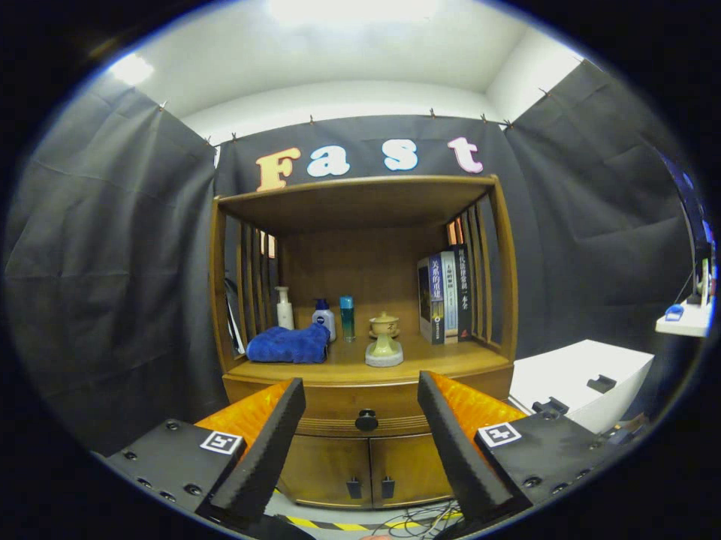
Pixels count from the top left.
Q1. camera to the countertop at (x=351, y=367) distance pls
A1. 45.8 cm

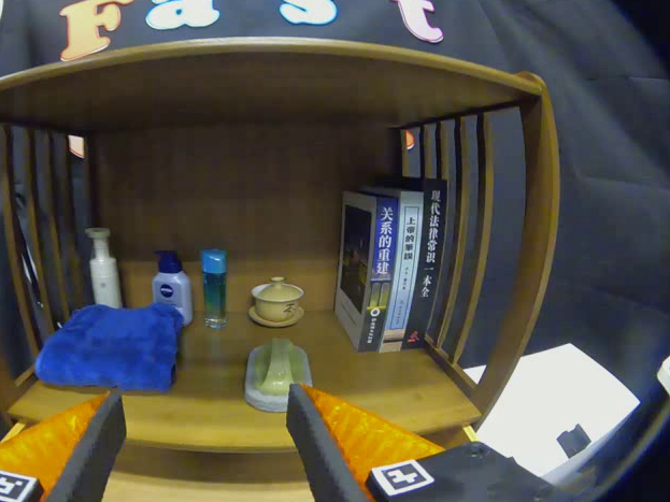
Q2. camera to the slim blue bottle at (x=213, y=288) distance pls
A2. 54.1 cm

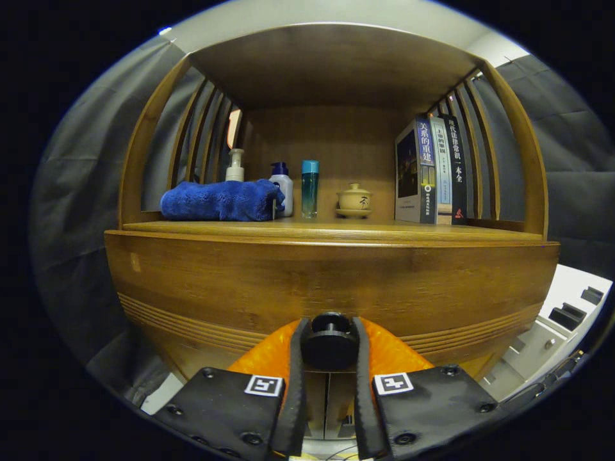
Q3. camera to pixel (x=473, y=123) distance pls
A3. 26.7 cm

